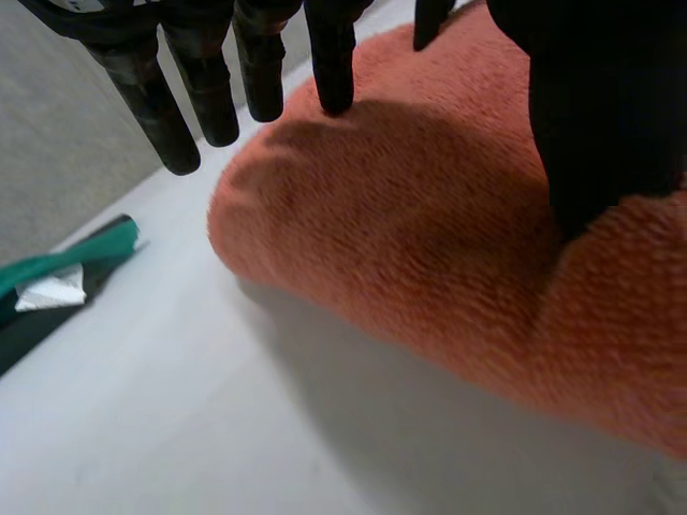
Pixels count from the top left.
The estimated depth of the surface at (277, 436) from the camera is 138 mm.
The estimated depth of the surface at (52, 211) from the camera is 570 mm.
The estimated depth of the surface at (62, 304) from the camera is 292 mm.
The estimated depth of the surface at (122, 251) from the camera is 331 mm.
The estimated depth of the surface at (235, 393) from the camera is 162 mm.
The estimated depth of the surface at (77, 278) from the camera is 302 mm.
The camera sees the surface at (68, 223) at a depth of 584 mm.
